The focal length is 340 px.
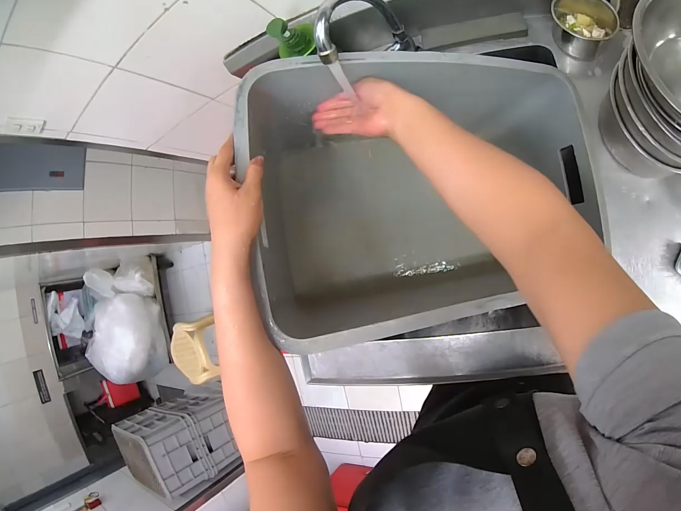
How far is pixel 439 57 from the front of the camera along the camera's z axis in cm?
40.6

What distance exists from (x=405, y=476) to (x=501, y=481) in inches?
3.68

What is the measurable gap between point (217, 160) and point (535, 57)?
570 mm

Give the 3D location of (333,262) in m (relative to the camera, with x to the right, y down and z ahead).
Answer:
(-0.014, 0.014, 0.702)

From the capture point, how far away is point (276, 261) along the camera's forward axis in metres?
0.683

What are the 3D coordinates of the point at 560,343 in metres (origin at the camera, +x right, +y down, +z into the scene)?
(0.159, 0.064, 0.206)

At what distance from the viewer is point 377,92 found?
0.407 meters

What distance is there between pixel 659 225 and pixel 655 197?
0.165 feet

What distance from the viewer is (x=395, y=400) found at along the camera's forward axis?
5.231 ft

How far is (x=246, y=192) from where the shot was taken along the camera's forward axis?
0.357 meters

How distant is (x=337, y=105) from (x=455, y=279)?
400 mm

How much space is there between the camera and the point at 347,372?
0.693m

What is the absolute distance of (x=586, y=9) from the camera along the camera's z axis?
1.168 feet

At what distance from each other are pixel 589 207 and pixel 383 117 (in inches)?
13.88

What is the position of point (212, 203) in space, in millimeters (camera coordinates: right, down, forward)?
(-142, -57, 353)

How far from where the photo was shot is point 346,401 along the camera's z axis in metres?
1.713

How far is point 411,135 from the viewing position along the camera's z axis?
14.79 inches
